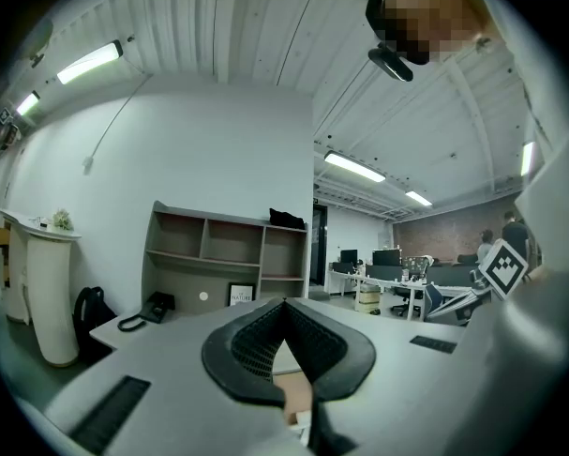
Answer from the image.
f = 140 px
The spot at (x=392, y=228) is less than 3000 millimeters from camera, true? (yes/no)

no

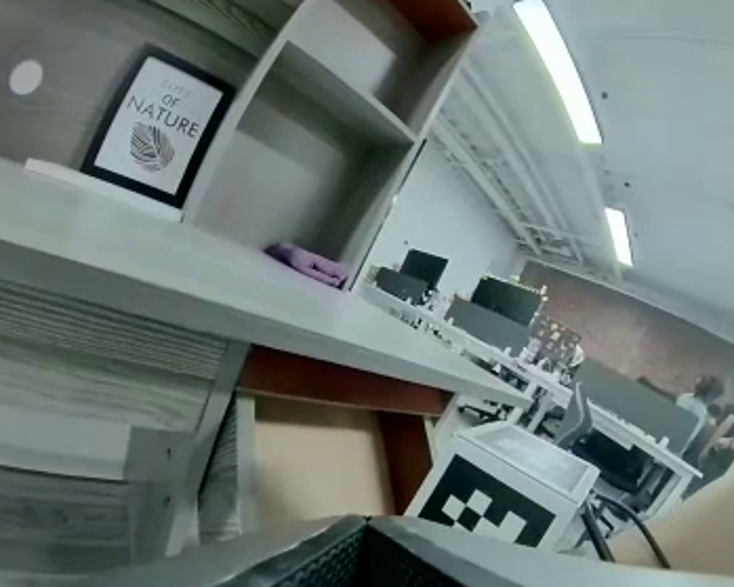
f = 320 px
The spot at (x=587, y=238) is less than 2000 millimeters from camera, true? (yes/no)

no

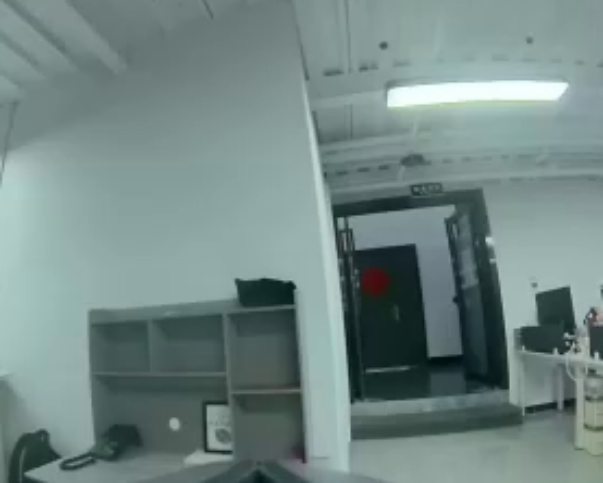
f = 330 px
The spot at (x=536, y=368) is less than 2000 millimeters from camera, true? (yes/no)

no

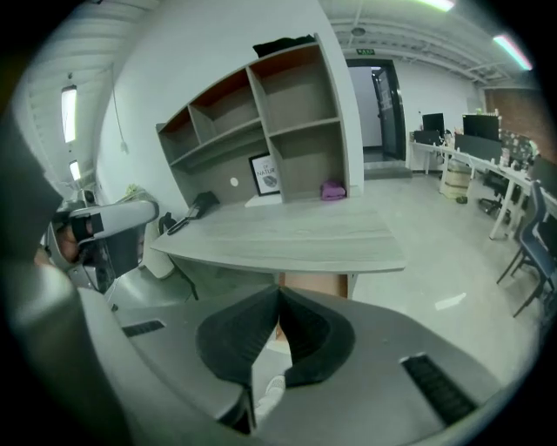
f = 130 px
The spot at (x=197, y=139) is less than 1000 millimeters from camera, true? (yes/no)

yes

